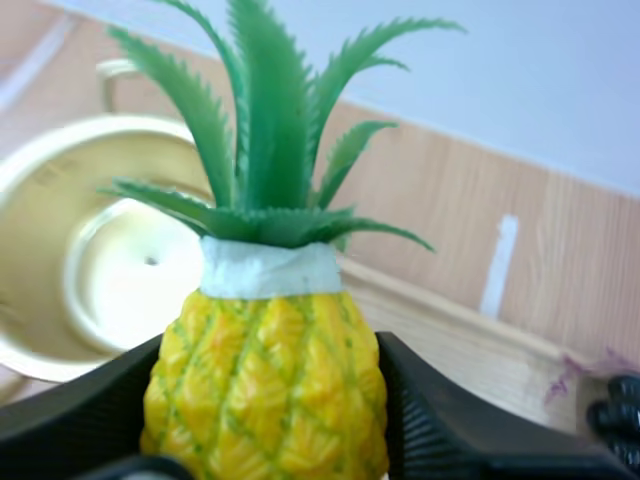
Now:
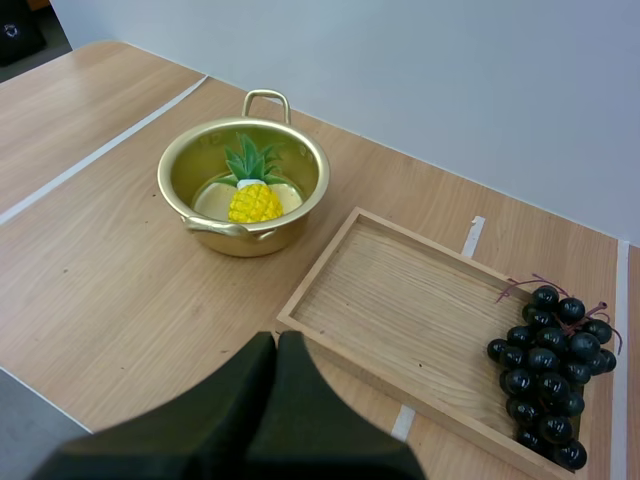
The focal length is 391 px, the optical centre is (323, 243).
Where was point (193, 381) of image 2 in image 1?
out of view
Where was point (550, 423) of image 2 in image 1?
out of view
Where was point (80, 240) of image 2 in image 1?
out of view
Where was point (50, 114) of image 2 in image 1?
out of view
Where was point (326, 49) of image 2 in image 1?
out of view
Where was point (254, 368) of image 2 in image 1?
on the gripper
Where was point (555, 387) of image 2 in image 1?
out of view
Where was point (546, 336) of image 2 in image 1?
out of view
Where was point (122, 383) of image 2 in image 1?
out of view
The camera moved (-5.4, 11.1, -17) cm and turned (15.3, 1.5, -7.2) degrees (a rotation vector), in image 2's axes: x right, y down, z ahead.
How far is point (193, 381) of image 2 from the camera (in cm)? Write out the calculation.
Same point in image 1: out of view, so can't triangulate
Depth ≈ 32.2 cm
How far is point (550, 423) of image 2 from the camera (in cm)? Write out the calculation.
Same point in image 1: out of view, so can't triangulate
Depth ≈ 27.3 cm
